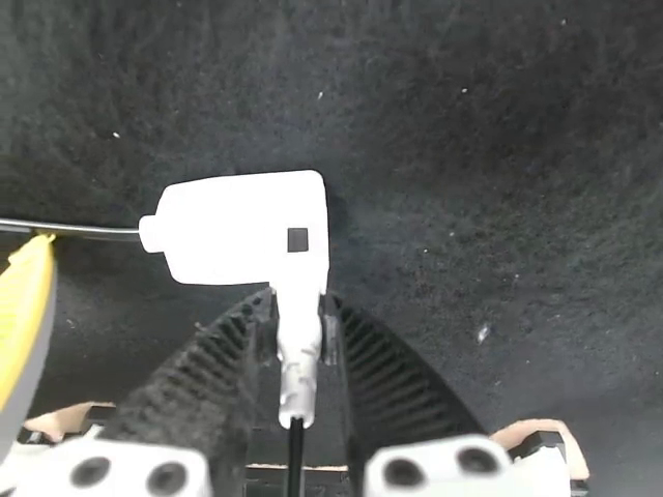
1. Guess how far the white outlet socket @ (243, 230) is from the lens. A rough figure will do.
Estimated at 14cm.
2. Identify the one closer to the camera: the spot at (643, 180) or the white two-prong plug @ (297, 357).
The white two-prong plug @ (297, 357) sits closer.
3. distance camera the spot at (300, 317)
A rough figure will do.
Somewhere near 13cm.
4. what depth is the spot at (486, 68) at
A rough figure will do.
Its depth is about 12cm.
